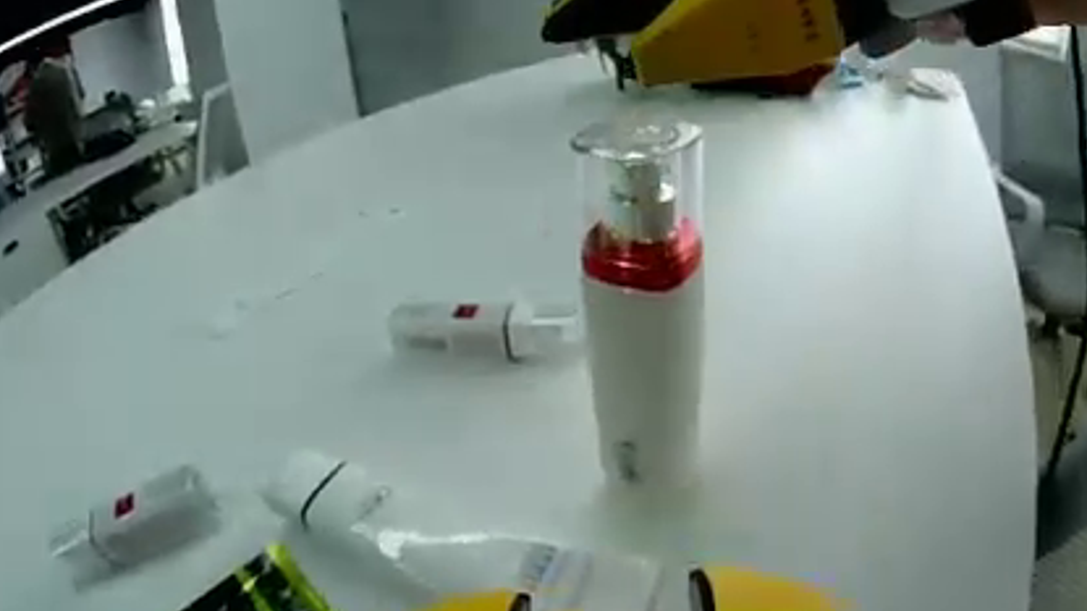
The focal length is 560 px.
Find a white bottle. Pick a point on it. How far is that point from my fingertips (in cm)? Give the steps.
Where the fingertips would meet: at (590, 535), depth ~ 12.4 cm
White bottle: at (645, 253), depth ~ 18.4 cm
Forward = object depth - fingertip depth = 18.4 - 12.4 = 6.0 cm
Right of the fingertips ~ 1.7 cm
Down from the fingertips ~ -7.3 cm
Distance = sqrt(forward**2 + right**2 + down**2) = sqrt(6.0**2 + 1.7**2 + (-7.3)**2) = 9.6 cm
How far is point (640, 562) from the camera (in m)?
0.225
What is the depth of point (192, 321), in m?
0.422
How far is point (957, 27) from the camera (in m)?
0.159
